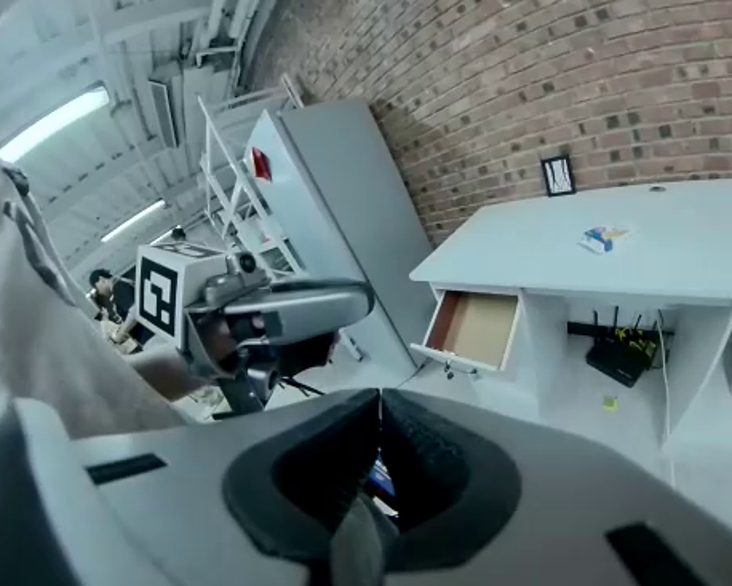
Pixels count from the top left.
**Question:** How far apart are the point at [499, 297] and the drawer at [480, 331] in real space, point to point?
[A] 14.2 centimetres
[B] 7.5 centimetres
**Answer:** [A] 14.2 centimetres

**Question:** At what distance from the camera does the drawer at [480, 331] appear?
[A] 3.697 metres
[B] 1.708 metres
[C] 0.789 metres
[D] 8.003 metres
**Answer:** [C] 0.789 metres

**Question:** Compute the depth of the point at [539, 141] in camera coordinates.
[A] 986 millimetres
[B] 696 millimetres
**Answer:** [B] 696 millimetres

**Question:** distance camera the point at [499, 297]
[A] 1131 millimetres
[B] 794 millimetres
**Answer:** [B] 794 millimetres

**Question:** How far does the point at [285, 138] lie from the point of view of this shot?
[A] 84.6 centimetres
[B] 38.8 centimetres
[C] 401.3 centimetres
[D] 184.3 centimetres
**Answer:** [A] 84.6 centimetres

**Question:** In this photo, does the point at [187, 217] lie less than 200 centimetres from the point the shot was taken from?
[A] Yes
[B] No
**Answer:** [B] No

